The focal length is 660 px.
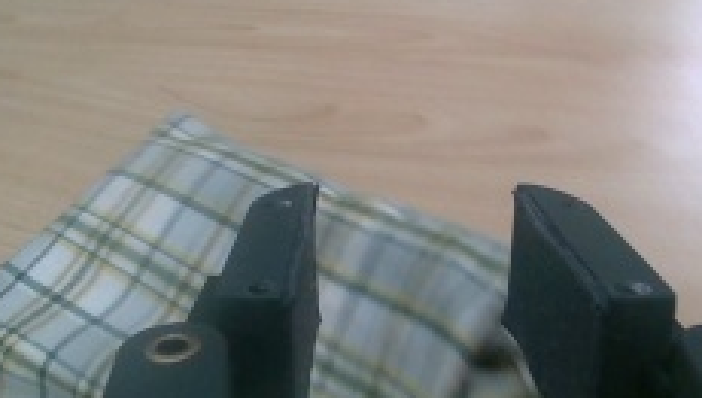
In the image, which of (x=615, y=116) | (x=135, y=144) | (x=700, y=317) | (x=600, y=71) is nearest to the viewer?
(x=700, y=317)

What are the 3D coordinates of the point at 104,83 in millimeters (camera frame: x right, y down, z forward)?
(-128, -60, 344)

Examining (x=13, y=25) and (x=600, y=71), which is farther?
(x=13, y=25)

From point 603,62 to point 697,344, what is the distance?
235mm

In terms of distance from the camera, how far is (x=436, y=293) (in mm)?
199

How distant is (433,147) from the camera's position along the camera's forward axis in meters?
0.261

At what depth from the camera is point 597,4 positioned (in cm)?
31.2

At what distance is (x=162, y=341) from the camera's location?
0.071m

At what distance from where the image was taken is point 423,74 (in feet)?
0.973

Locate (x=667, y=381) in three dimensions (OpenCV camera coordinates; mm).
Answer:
(35, 20, 72)

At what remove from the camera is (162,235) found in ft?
0.809

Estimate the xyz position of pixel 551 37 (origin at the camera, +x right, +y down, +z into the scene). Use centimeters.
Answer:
(9.1, -7.3, 29.9)

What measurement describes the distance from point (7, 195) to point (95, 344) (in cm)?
11.5

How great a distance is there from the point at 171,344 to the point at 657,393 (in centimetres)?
5.4

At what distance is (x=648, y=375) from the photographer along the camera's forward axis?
7.3cm

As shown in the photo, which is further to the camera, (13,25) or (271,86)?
(13,25)

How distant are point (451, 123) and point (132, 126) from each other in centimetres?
14.9

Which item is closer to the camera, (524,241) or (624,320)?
(624,320)

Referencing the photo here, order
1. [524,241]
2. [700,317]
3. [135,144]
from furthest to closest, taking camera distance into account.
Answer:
[135,144] → [700,317] → [524,241]

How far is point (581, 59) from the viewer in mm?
284

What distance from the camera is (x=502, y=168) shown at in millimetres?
246

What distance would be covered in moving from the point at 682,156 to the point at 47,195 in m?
0.254

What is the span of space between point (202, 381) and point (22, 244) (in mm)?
232
